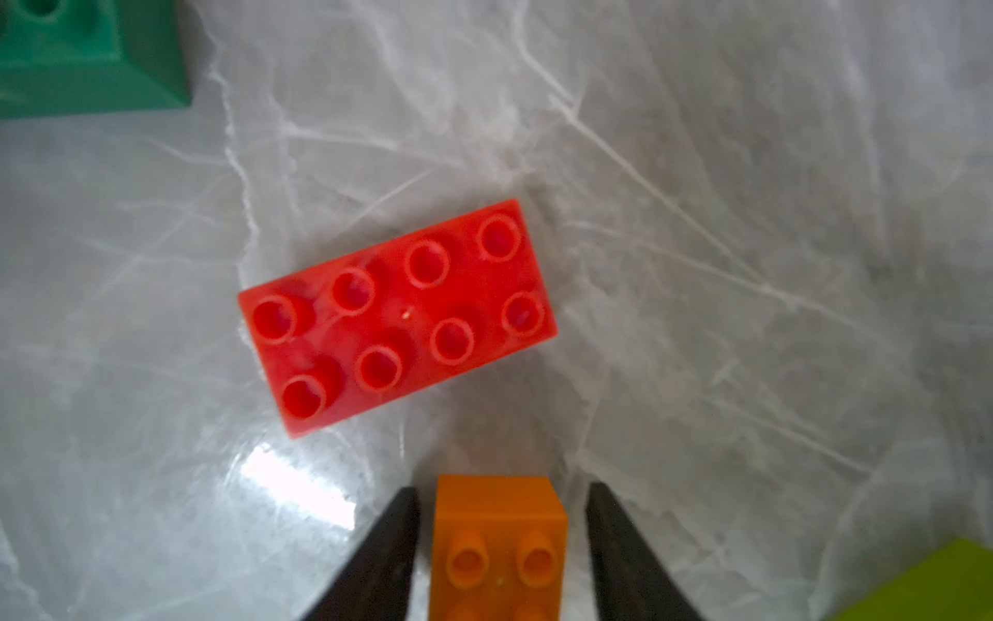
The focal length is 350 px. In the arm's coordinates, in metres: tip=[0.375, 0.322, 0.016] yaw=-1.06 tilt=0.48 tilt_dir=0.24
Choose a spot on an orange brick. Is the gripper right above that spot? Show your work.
Orange brick: pixel (500, 548)
Going straight down, the gripper lands at: (496, 508)
Error right in the image ≈ -0.001 m
Error up in the image ≈ 0.000 m
Image right, in the arm's axes = (cos(yaw), sin(yaw)) = (cos(-1.06), sin(-1.06)) = (0.489, -0.872)
Image up, in the arm's axes = (-sin(yaw), cos(yaw)) = (0.872, 0.489)
Move = error right * image right + error up * image up = -0.001 * (0.489, -0.872) + 0.000 * (0.872, 0.489) = (0.000, 0.001) m
Goal = tip + move = (0.375, 0.322) + (0.000, 0.001) = (0.375, 0.323) m
Length of the move = sqrt(0.000^2 + 0.001^2) = 0.001 m
Lined up (within 0.02 m)? 0.001 < 0.02, so yes
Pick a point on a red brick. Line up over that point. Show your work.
Red brick: pixel (397, 316)
Going straight down, the gripper lands at: (496, 508)
Error right in the image ≈ -0.024 m
Error up in the image ≈ 0.049 m
Image right, in the arm's axes = (cos(yaw), sin(yaw)) = (cos(-1.06), sin(-1.06)) = (0.489, -0.872)
Image up, in the arm's axes = (-sin(yaw), cos(yaw)) = (0.872, 0.489)
Move = error right * image right + error up * image up = -0.024 * (0.489, -0.872) + 0.049 * (0.872, 0.489) = (0.031, 0.045) m
Goal = tip + move = (0.375, 0.322) + (0.031, 0.045) = (0.406, 0.367) m
Length of the move = sqrt(0.031^2 + 0.045^2) = 0.055 m
Lined up before the move (within 0.02 m)? 0.055 >= 0.02, so no
